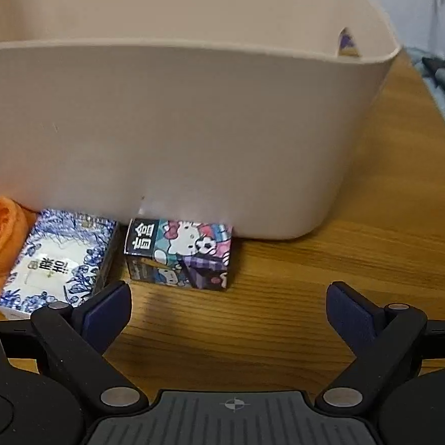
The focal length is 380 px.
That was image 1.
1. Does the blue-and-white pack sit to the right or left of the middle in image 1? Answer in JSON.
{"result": "left"}
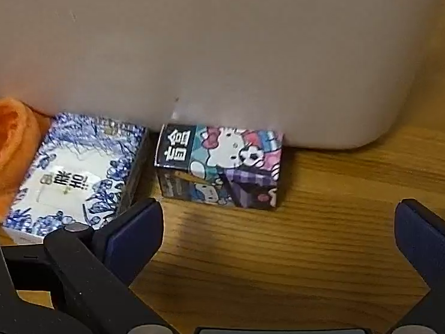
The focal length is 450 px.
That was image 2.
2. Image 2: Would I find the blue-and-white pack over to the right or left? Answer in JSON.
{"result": "left"}
